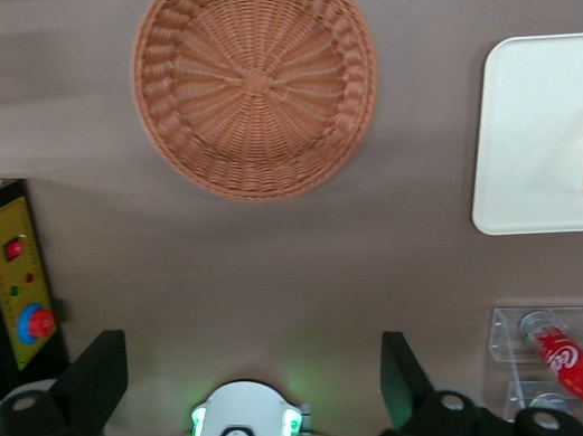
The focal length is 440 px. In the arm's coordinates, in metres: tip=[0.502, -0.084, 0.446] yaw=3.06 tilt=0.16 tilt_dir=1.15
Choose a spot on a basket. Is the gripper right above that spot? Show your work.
Basket: pixel (255, 70)
Spot straight below the gripper: (295, 136)
Gap right in the image ≈ -0.049 m
Gap up in the image ≈ 0.084 m
Image right, in the arm's axes = (cos(yaw), sin(yaw)) = (cos(3.06), sin(3.06)) = (-0.997, 0.082)
Image up, in the arm's axes = (-sin(yaw), cos(yaw)) = (-0.082, -0.997)
Move = gap right × image right + gap up × image up = -0.049 × (-0.997, 0.082) + 0.084 × (-0.082, -0.997) = (0.042, -0.088) m
New position = tip + move = (0.502, -0.084) + (0.042, -0.088) = (0.544, -0.172) m
Distance to move = √(0.042² + (-0.088)²) = 0.098 m
Lined up (within 0.02 m)? 0.098 ≥ 0.02, so no
